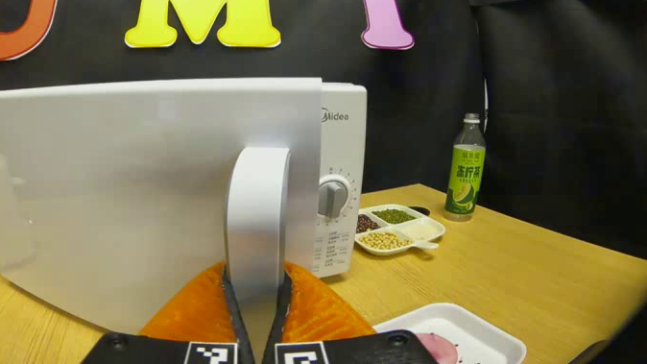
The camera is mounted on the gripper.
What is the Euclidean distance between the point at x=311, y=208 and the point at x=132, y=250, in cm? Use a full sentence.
The segment joining the point at x=311, y=208 and the point at x=132, y=250 has a length of 10.4 centimetres.
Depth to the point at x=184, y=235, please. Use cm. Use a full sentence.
The range from the camera to the point at x=184, y=235 is 14.8 centimetres.
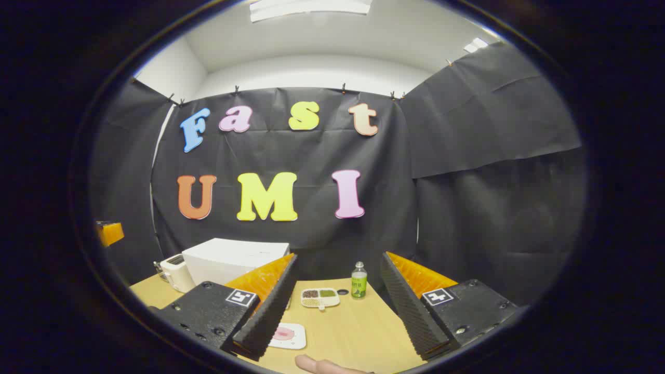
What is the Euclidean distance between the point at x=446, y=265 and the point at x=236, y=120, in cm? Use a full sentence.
The segment joining the point at x=446, y=265 and the point at x=236, y=120 has a length of 160.2 centimetres.
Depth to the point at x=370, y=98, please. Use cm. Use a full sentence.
The range from the camera to the point at x=370, y=98 is 105.4 centimetres.
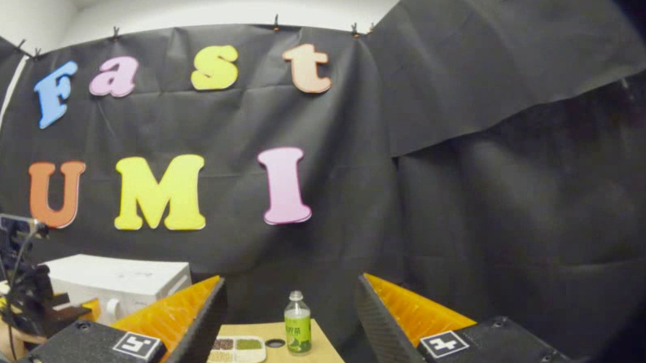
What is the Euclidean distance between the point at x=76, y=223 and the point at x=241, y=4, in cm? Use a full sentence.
The segment joining the point at x=76, y=223 and the point at x=241, y=4 has a length of 141.1 centimetres.
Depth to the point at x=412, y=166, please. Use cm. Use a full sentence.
The range from the camera to the point at x=412, y=166 is 92.8 centimetres.
